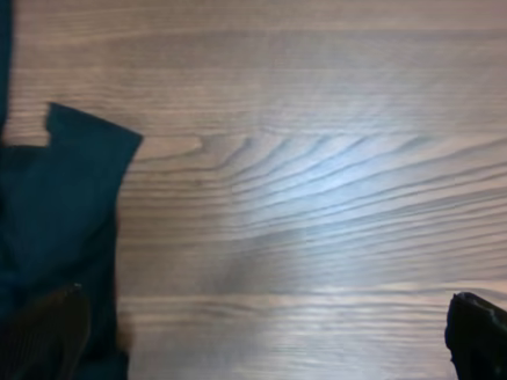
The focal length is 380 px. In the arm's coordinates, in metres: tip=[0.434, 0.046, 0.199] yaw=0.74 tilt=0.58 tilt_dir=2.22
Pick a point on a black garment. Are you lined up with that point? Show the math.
Black garment: at (7, 206)
Where the gripper would land: (254, 246)
Error right in the picture: about -0.177 m
Error up in the picture: about 0.029 m
Picture right, in the arm's axes = (cos(yaw), sin(yaw)) = (cos(0.74), sin(0.74)) = (0.738, 0.674)
Picture up, in the arm's axes = (-sin(yaw), cos(yaw)) = (-0.674, 0.738)
Move = error right * picture right + error up * picture up = -0.177 * (0.738, 0.674) + 0.029 * (-0.674, 0.738) = (-0.150, -0.098) m
New position = tip + move = (0.434, 0.046) + (-0.150, -0.098) = (0.284, -0.052) m
Length of the move = sqrt((-0.150)^2 + (-0.098)^2) = 0.179 m
Lined up (within 0.02 m)? 0.179 >= 0.02, so no
